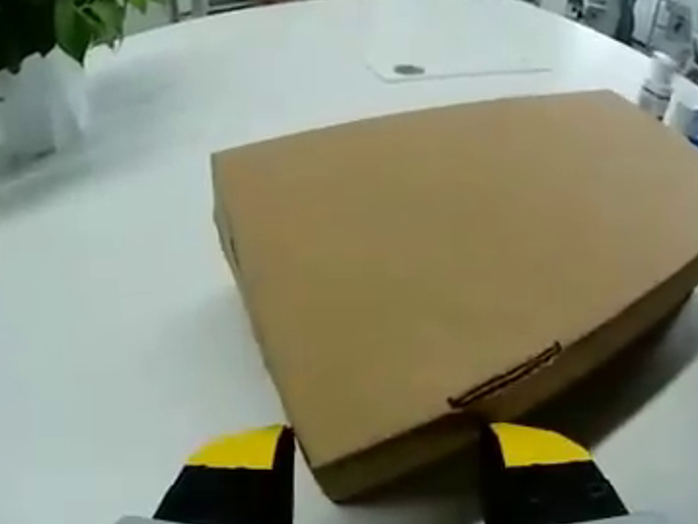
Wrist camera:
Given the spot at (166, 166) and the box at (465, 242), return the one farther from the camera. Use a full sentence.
Between the spot at (166, 166) and the box at (465, 242), the greater distance from the camera belongs to the spot at (166, 166).
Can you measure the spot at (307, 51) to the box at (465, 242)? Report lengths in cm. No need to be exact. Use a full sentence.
The real-world distance between the spot at (307, 51) and the box at (465, 242) is approximately 54 centimetres.
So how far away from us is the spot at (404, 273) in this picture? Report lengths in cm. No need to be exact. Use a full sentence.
The spot at (404, 273) sits 13 centimetres from the camera.
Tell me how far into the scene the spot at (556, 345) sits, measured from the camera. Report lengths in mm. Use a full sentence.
The spot at (556, 345) lies at roughly 111 millimetres from the camera.
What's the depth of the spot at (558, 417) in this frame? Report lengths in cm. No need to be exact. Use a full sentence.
The distance from the camera to the spot at (558, 417) is 18 centimetres.
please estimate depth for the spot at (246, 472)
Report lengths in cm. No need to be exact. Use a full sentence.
The estimated depth of the spot at (246, 472) from the camera is 9 centimetres.
